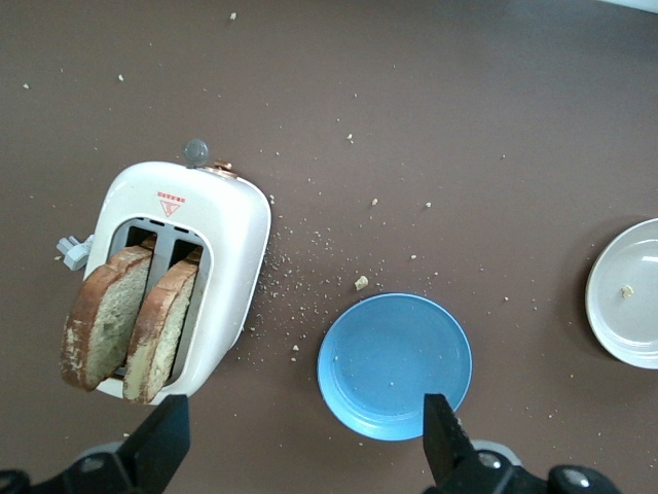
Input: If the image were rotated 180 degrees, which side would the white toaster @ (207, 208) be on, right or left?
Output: right
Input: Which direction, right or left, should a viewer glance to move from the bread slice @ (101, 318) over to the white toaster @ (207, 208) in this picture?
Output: right
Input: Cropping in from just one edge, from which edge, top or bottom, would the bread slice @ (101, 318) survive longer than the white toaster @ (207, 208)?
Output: top
